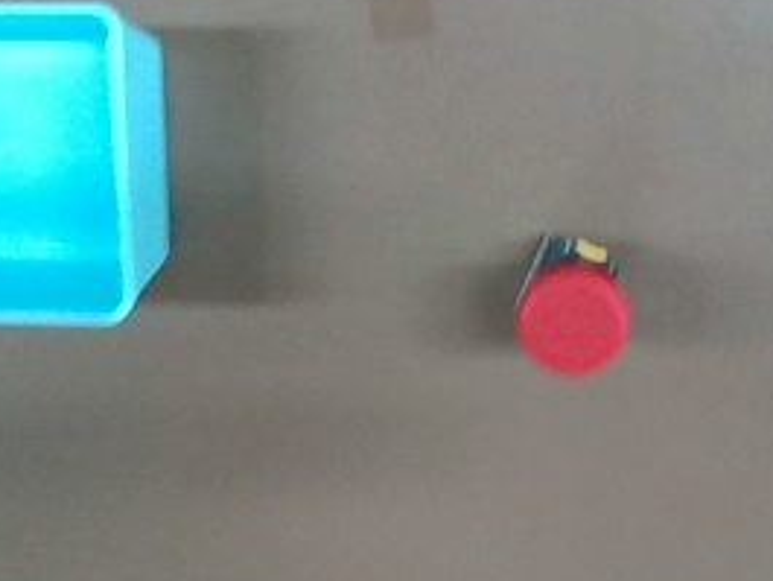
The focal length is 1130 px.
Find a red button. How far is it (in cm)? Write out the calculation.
Location: (573, 310)
Edges: (517, 319), (628, 319)
Size in pixels = 628 - 517 = 111 px
True size ≈ 3.8 cm
Distance from the camera = focal length × true size / size in pixels = 1130 × 3.8 / 111 = 38.7 cm
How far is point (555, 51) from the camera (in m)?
0.441
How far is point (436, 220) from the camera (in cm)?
45.5
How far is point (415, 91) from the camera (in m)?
0.445
